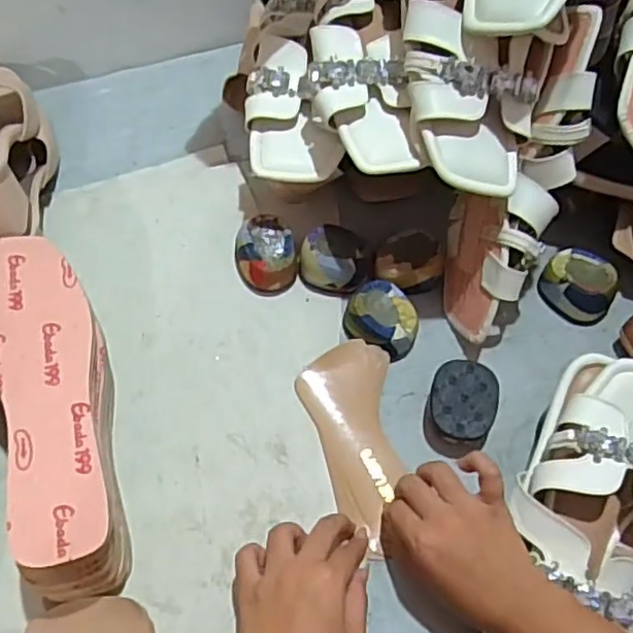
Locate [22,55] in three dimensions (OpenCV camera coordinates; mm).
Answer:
(-283, -251, 638)

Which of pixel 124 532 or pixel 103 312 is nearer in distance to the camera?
pixel 124 532

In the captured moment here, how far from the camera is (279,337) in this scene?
0.557 m

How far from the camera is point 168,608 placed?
460mm

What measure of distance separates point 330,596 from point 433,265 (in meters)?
0.281

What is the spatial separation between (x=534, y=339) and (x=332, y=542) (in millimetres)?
252

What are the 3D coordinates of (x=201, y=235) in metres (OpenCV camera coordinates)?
(-0.103, -0.072, 0.594)

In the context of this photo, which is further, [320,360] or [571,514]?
[320,360]

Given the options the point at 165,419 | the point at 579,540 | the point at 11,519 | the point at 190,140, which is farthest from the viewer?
the point at 190,140

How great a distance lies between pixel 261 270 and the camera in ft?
1.811

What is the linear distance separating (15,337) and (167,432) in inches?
5.26

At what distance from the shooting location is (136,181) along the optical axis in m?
0.627

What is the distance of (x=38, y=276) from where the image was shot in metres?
0.478

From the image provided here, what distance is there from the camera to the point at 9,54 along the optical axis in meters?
0.632

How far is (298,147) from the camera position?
0.525 metres

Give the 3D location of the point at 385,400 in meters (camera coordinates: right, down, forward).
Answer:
(0.056, 0.068, 0.539)

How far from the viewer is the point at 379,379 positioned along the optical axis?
0.533 meters

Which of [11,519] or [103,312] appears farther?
[103,312]

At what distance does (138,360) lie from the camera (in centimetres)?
54.5

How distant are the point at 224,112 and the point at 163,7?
120 mm

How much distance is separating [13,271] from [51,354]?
0.075m

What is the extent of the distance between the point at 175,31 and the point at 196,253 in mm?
257

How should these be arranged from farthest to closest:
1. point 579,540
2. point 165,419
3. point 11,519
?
1. point 165,419
2. point 579,540
3. point 11,519
